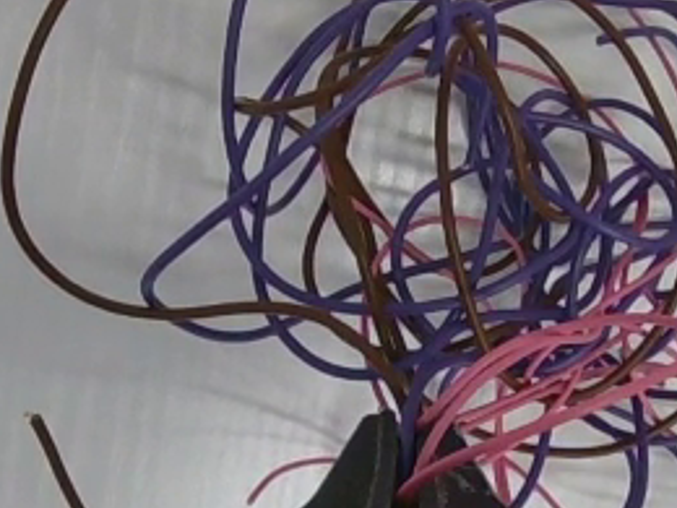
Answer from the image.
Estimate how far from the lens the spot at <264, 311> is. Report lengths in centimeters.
20.2 cm

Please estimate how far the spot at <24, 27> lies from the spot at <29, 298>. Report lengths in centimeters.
5.1 cm

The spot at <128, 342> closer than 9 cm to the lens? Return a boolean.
false

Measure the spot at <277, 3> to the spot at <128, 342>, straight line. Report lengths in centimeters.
7.2 cm

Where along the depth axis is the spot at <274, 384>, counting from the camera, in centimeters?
21.1 cm

